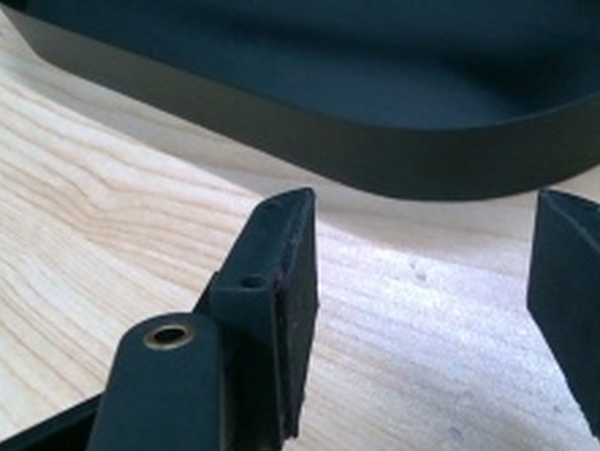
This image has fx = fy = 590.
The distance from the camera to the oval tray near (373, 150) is 154 millimetres.
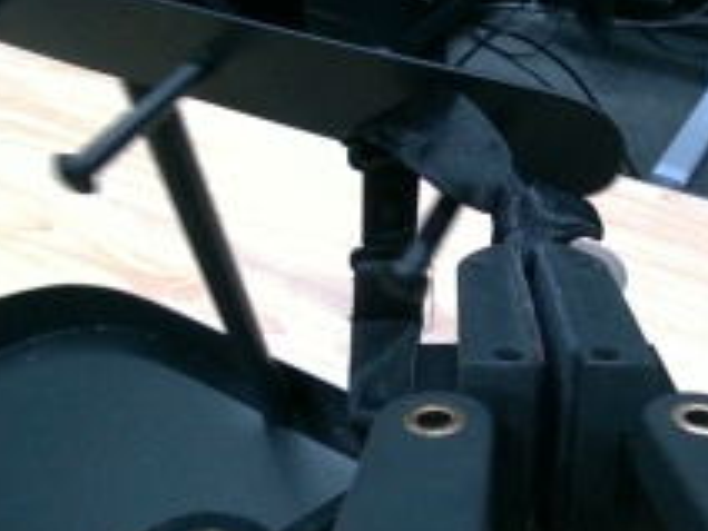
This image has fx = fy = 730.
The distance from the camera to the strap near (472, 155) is 125 millimetres.
